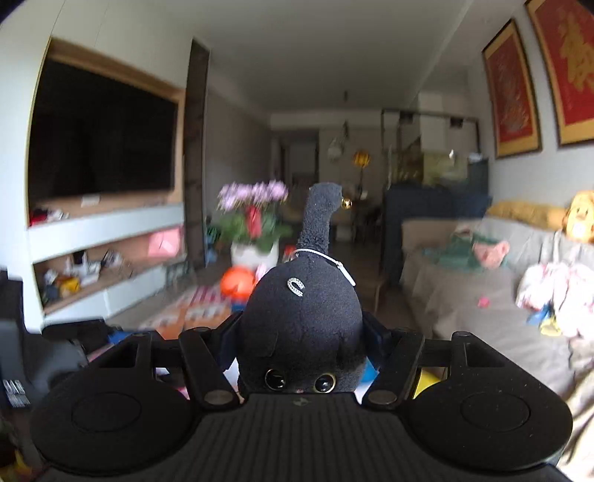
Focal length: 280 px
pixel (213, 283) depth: 2.51 metres
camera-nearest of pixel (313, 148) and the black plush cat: the black plush cat
